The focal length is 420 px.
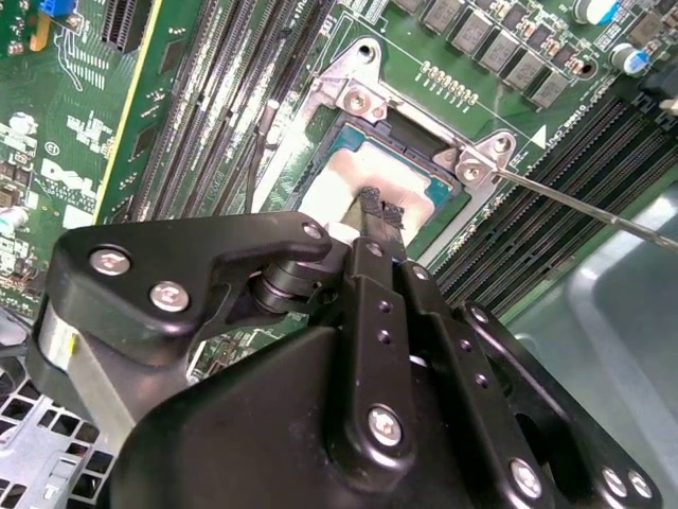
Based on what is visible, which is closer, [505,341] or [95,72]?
[505,341]

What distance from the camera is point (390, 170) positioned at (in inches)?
5.72

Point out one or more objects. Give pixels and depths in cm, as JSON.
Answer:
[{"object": "cpu", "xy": [341, 176], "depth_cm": 14.6}]

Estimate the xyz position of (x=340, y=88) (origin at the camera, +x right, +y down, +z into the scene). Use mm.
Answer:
(1, -53, 136)

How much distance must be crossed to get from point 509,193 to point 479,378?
0.09 m

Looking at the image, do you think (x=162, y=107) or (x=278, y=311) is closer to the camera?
(x=278, y=311)

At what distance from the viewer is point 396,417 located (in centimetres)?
6.4

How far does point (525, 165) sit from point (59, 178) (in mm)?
176

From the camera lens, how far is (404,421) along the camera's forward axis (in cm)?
6.4

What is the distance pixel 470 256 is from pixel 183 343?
0.430 feet

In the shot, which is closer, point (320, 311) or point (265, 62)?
point (320, 311)

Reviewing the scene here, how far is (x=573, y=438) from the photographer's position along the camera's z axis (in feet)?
0.28

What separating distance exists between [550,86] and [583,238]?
0.213 ft

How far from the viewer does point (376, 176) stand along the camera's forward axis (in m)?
0.15

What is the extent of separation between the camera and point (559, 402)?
0.313 ft

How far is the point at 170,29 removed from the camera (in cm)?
10.8

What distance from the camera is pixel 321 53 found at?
131 millimetres

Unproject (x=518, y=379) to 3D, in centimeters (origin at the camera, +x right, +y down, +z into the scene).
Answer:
(4.4, 3.1, 10.2)
